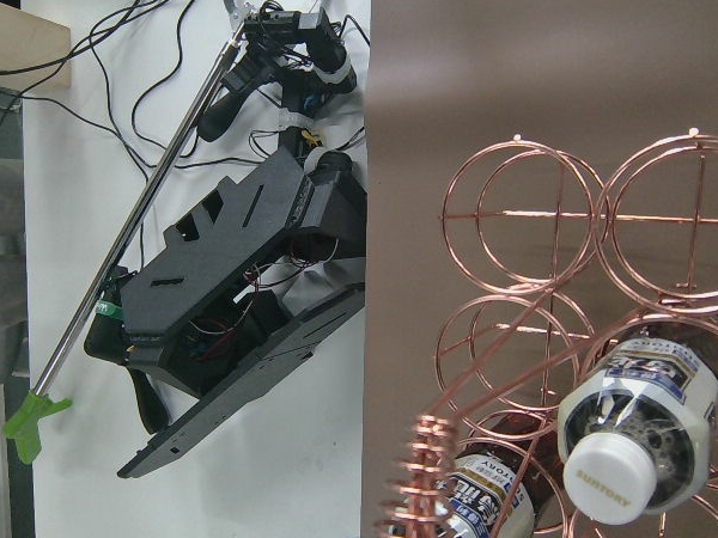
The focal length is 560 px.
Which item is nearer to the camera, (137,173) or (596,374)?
(596,374)

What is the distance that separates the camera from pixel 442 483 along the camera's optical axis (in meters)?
0.29

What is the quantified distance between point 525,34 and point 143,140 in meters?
0.55

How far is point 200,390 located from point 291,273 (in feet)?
0.55

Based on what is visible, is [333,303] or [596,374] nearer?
[596,374]

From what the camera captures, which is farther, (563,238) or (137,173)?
(137,173)

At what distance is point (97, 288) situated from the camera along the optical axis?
29.04 inches

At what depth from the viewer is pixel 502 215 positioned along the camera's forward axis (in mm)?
466

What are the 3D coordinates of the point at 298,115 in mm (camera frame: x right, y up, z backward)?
(-68, 173, -629)

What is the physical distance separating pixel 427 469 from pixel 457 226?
26.1cm

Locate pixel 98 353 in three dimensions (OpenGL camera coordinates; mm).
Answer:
(-320, -104, -686)

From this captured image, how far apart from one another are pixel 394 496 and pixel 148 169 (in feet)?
1.78

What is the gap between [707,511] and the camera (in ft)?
1.34

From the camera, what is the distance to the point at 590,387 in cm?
26.8

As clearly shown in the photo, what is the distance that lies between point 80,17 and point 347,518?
79.4 centimetres

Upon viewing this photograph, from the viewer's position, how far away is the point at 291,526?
2.258 feet

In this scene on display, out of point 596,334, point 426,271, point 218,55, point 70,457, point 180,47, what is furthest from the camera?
point 70,457

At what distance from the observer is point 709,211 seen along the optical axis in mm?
400

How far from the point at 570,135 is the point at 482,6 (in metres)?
0.13

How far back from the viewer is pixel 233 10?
2.280 feet

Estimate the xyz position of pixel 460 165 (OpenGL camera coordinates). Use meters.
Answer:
(0.087, 0.089, -0.481)

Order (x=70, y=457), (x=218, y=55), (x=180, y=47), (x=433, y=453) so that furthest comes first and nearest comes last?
(x=70, y=457)
(x=180, y=47)
(x=218, y=55)
(x=433, y=453)

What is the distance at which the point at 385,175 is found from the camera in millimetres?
512
